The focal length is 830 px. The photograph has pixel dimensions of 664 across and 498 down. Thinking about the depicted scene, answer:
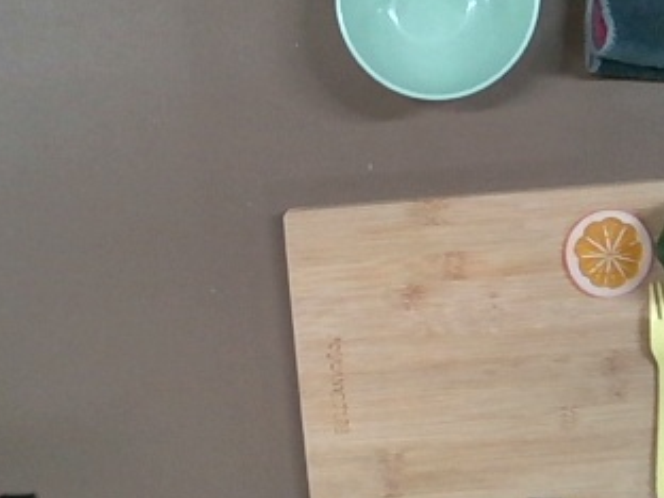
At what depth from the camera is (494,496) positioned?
57.3 cm

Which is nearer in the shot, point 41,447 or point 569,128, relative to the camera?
point 569,128

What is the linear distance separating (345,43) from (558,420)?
0.956 feet

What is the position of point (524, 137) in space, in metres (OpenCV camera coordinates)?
(0.128, -0.074, 0.543)

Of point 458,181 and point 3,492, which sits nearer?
point 458,181

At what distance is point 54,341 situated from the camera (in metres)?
0.58

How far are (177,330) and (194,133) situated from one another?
13.7 cm

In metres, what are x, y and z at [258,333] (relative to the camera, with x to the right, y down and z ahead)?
(-0.050, 0.058, 0.572)

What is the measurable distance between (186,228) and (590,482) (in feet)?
1.07

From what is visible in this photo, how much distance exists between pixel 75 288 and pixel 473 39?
315 millimetres

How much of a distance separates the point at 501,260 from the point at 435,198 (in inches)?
2.36

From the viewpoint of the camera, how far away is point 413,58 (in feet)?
1.70

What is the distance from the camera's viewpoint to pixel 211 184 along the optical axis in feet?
1.82

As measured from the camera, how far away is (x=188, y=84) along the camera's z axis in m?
0.55

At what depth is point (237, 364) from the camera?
1.889 ft

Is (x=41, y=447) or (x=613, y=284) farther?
(x=41, y=447)

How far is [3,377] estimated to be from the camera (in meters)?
0.58

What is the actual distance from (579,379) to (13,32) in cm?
44.4

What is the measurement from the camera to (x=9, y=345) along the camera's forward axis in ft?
1.90

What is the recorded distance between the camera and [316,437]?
1.870ft

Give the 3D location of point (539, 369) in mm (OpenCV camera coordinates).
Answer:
(140, 81, 556)
